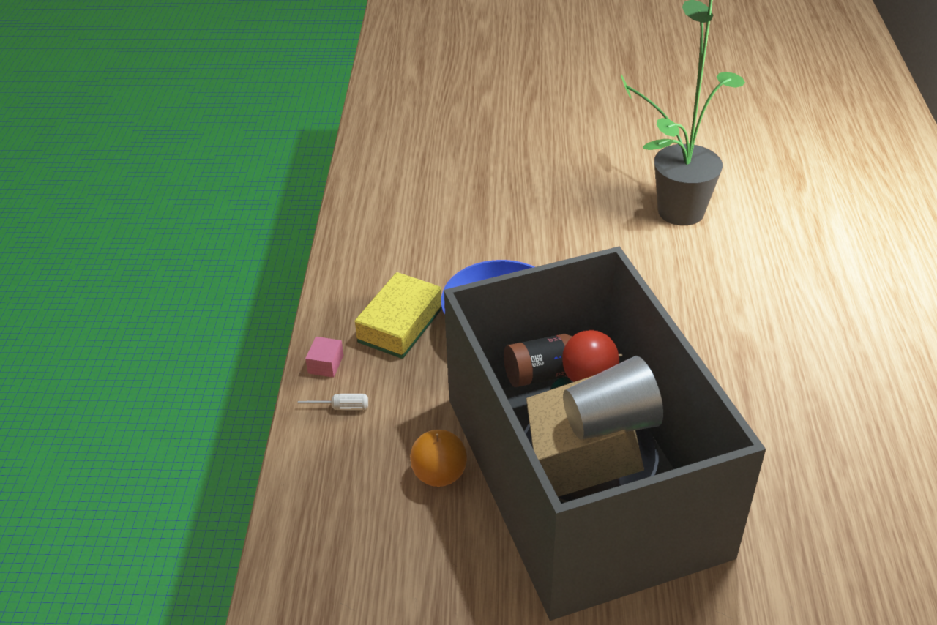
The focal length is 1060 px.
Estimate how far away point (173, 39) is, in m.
3.093
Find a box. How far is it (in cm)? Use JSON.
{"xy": [575, 454], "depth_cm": 100.9}
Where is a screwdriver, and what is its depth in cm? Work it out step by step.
Pixel: (345, 402)
Edge pixels: (298, 402), (367, 402)
Size in pixels = 367 - 298 = 69 px
Actual size: about 8.0 cm
Distance = focal length * actual size / size in pixels = 1060 * 8.0 / 69 = 122.9 cm
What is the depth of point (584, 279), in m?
1.144
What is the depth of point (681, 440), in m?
1.087
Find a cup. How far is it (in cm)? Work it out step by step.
Pixel: (614, 401)
Edge pixels: (566, 414), (657, 387)
Size in pixels = sqrt((657 - 566)^2 + (414 - 387)^2) = 95 px
Actual size: about 9.0 cm
Distance = focal length * actual size / size in pixels = 1060 * 9.0 / 95 = 100.4 cm
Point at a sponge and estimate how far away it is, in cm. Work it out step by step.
Pixel: (398, 315)
Edge pixels: (372, 347), (424, 281)
Size in pixels = sqrt((424 - 372)^2 + (347 - 281)^2) = 84 px
Actual size: about 10.6 cm
Distance = focal length * actual size / size in pixels = 1060 * 10.6 / 84 = 133.8 cm
